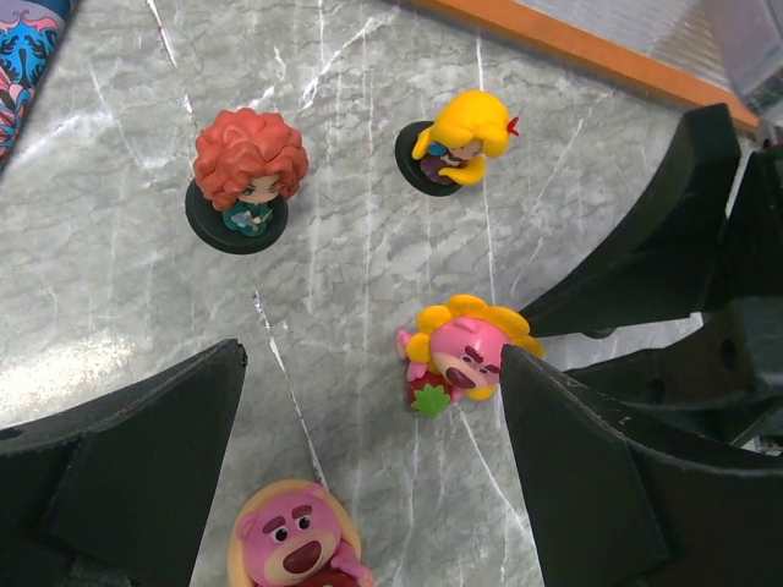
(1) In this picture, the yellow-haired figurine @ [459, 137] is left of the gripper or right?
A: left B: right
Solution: B
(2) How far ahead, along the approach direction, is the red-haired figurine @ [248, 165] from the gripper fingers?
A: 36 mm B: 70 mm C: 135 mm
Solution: B
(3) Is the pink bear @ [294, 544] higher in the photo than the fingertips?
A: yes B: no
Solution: B
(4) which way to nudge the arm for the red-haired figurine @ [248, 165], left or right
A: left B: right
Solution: A
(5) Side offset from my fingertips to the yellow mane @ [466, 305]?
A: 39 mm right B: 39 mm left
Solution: A
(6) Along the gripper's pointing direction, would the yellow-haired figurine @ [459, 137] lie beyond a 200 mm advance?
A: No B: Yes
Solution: A
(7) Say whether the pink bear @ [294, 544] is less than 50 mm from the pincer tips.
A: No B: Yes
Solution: A
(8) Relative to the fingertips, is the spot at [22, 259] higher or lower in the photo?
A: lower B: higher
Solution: B
